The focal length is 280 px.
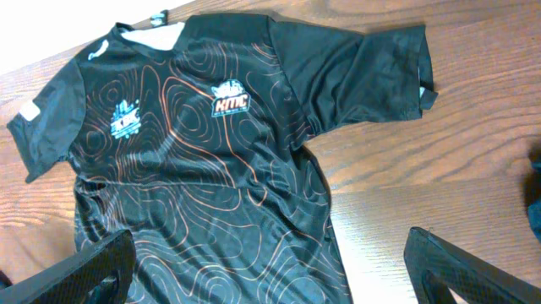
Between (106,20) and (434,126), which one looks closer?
(434,126)

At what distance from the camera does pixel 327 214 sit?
0.389 meters

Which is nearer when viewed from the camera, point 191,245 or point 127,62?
point 191,245

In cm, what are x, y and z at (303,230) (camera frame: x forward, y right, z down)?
(40.1, 5.1, 11.8)

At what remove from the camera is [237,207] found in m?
0.437

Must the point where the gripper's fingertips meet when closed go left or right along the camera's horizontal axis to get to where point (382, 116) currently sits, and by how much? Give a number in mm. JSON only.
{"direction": "right", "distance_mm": 150}

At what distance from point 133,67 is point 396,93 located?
1.482 ft

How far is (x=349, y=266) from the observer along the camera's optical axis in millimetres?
382

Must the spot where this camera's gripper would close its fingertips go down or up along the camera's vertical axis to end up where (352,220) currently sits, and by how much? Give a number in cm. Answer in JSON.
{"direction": "down", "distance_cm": 6.3}

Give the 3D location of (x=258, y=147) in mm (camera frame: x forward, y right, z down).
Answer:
(422, -15, -5)

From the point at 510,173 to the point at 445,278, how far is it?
345 millimetres

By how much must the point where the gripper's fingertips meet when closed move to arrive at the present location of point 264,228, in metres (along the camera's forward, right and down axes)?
(0.328, -0.006, 0.085)

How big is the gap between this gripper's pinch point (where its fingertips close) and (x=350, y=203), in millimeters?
312

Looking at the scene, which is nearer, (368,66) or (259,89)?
(368,66)

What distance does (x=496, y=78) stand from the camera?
0.329 metres

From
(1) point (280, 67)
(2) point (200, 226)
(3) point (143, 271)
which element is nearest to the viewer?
(1) point (280, 67)

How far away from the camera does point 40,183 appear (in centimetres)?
59.1

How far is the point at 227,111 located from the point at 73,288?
0.390 meters

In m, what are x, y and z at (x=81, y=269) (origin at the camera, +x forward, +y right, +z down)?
(0.069, -0.047, 0.030)

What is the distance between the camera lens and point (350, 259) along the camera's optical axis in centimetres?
38.2

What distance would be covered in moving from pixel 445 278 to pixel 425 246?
1.0 centimetres

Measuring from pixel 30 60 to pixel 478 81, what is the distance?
840mm

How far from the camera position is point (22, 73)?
610 millimetres

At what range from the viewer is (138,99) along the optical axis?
504mm

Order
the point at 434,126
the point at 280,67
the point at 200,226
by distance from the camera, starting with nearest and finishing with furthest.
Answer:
1. the point at 434,126
2. the point at 280,67
3. the point at 200,226

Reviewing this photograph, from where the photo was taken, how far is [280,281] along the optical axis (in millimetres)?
413

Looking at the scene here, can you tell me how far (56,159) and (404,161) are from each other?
0.663 m
